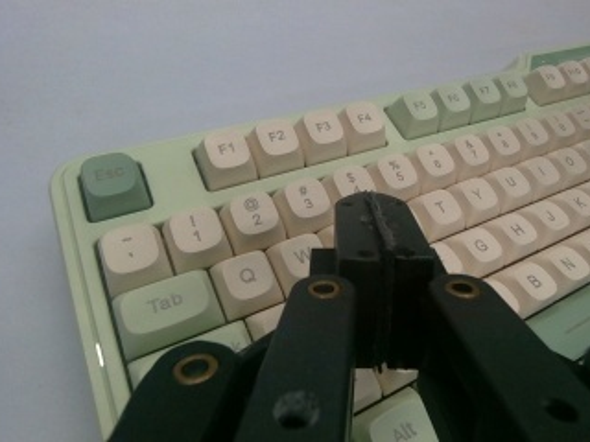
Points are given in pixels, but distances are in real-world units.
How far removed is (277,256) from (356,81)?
15.2 cm

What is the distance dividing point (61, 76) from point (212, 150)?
0.409 ft

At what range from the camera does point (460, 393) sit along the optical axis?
62mm

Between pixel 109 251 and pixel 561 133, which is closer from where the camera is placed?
pixel 109 251

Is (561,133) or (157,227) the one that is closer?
(157,227)

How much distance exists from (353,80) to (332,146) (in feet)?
0.34

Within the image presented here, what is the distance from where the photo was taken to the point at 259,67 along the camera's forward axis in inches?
9.22

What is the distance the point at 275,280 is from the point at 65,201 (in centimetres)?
7.2

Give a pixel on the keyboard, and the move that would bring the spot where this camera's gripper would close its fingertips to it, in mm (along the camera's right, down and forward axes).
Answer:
(489,164), offset (63, -26, 51)

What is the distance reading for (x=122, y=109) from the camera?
20.2 cm

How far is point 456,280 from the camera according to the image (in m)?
0.07

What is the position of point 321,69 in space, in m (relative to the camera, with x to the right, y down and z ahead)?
(0.017, -0.092, 0.240)

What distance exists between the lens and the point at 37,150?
18.2 cm

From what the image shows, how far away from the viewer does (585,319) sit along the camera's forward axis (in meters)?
0.13

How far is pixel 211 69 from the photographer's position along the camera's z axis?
228 millimetres

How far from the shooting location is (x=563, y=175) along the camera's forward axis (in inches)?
6.52

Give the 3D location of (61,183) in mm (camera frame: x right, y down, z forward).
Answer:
(-76, -12, 137)
